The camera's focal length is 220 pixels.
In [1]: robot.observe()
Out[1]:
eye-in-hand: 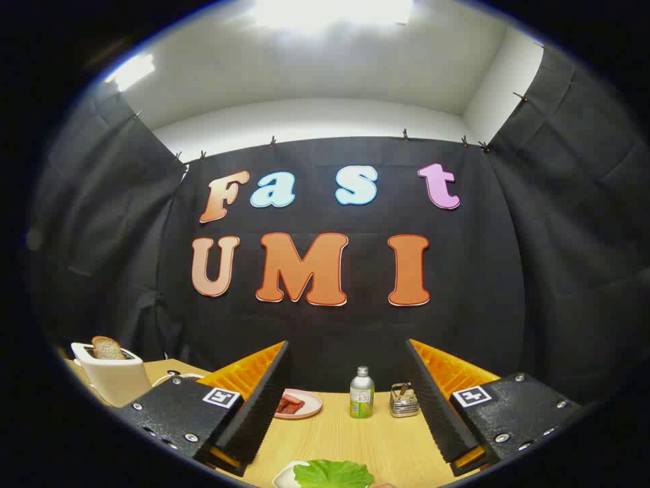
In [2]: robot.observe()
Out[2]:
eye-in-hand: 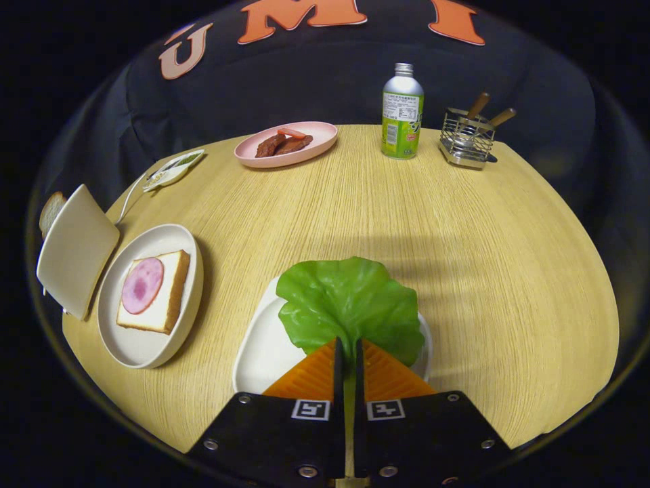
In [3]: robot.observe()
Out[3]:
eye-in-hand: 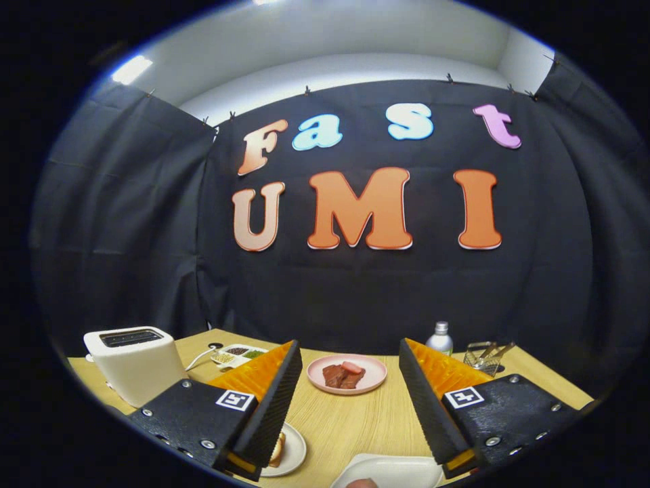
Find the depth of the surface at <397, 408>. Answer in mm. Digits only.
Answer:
306
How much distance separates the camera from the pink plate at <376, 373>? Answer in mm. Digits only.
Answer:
454
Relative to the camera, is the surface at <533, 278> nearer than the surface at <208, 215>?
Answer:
Yes.
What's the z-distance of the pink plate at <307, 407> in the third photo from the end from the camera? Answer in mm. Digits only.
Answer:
484
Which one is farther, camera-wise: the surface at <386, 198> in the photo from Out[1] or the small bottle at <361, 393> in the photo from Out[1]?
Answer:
surface at <386, 198> in the photo from Out[1]
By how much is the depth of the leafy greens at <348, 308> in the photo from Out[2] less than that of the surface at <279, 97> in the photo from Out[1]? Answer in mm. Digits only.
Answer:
1665
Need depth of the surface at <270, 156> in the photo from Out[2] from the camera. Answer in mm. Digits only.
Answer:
351
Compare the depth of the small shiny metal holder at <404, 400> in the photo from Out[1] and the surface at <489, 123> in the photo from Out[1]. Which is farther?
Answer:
surface at <489, 123> in the photo from Out[1]
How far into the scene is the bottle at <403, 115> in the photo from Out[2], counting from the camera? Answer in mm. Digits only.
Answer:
257
